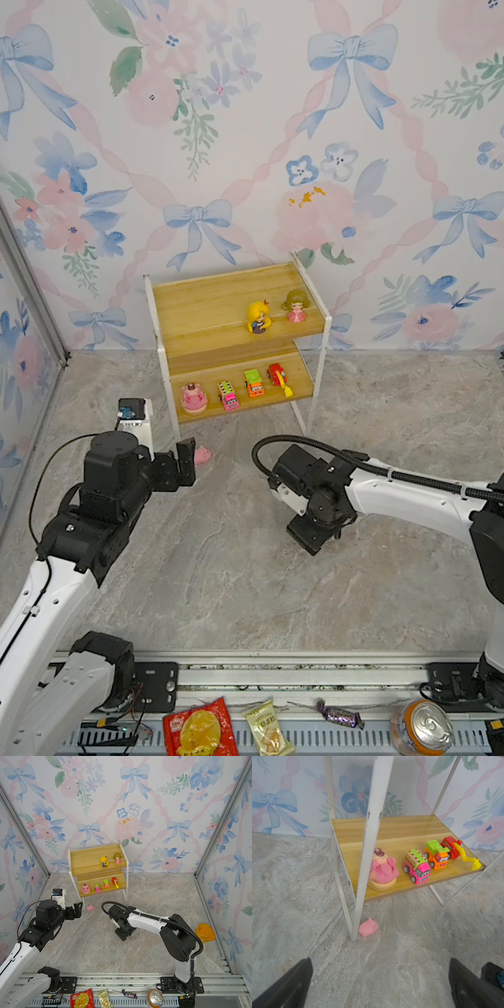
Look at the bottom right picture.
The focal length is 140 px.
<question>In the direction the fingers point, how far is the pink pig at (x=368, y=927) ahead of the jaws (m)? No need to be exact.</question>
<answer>0.19 metres.</answer>
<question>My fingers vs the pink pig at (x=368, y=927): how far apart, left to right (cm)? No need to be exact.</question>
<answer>2 centimetres to the left.</answer>
